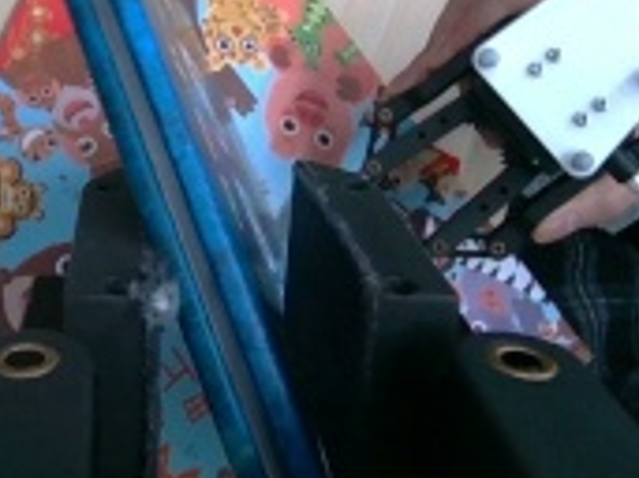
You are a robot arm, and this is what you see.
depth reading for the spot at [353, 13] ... 47 centimetres
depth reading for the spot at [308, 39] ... 41 centimetres
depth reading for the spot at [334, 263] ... 9 centimetres
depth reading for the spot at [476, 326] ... 41 centimetres
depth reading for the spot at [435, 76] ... 33 centimetres
